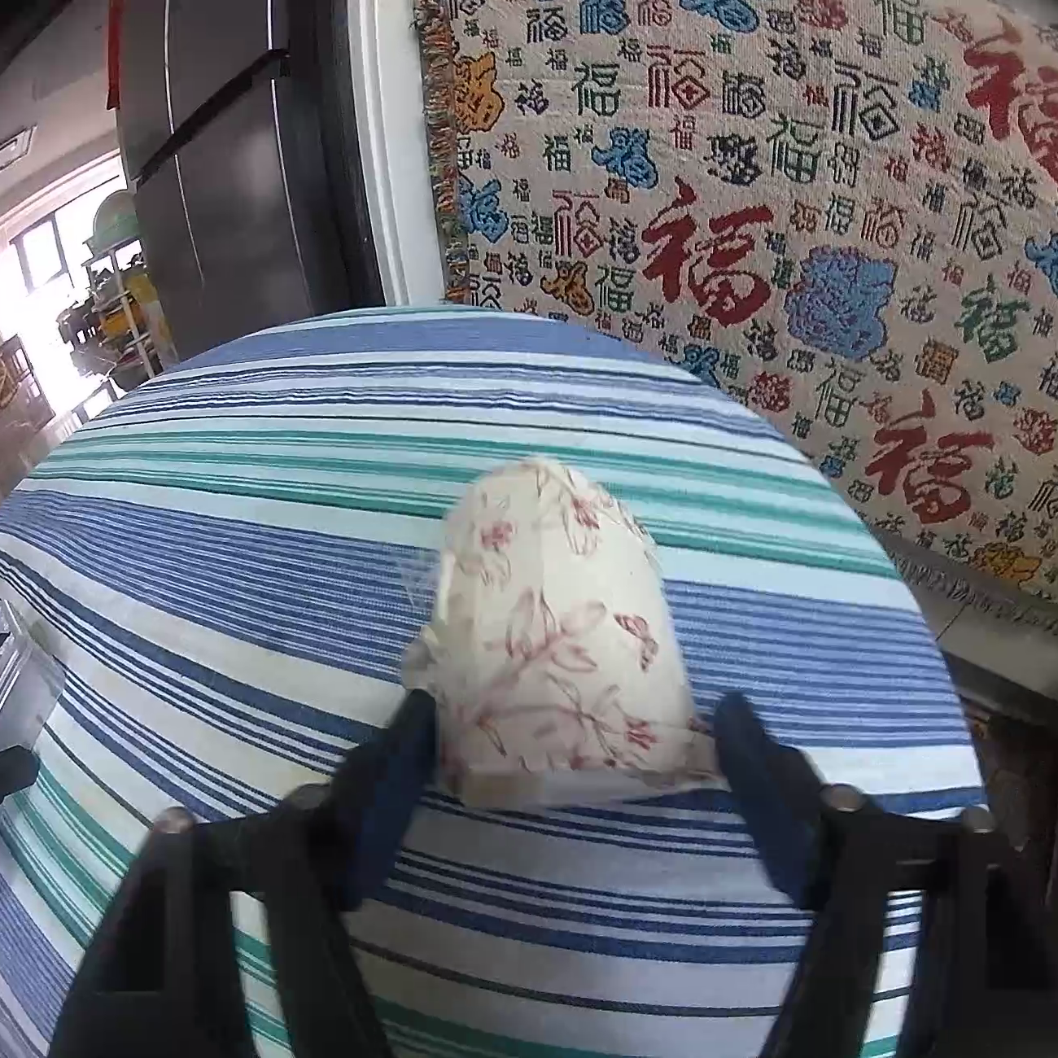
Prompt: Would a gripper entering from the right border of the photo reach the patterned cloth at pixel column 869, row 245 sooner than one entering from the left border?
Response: Yes

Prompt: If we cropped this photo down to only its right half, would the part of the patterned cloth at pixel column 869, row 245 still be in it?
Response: Yes

